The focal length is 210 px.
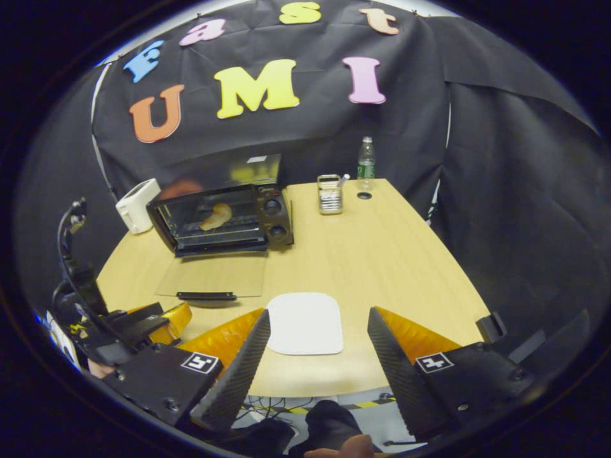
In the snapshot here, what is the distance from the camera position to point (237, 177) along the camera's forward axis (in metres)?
0.424

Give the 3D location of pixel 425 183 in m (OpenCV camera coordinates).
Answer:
(0.638, -0.283, 0.934)

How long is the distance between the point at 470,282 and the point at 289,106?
2.982 ft

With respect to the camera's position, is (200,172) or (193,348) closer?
(193,348)

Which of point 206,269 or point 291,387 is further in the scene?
point 206,269

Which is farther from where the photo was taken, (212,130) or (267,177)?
(212,130)

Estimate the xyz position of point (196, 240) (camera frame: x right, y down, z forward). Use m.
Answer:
(-0.287, 0.033, 0.485)

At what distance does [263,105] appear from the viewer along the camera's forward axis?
685 millimetres

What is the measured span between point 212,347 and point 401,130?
1029 millimetres

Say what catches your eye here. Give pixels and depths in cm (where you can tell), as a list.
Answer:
- wire holder [329,193]
- green-labelled bottle [365,164]: 66.7 cm
- white toaster [137,205]
- black electric oven [223,218]: 49.4 cm
- bare white plate [304,324]: 32.4 cm
- wooden table [380,254]: 45.1 cm

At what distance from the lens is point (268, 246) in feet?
1.641

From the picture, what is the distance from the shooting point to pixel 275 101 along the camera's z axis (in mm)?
678

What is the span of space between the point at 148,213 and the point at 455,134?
49.83 inches

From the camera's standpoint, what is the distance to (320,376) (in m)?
0.239

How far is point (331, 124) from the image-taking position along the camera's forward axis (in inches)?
29.55

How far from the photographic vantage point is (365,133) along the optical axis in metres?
0.780

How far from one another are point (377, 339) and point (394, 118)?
97.2 cm

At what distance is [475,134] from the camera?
575mm
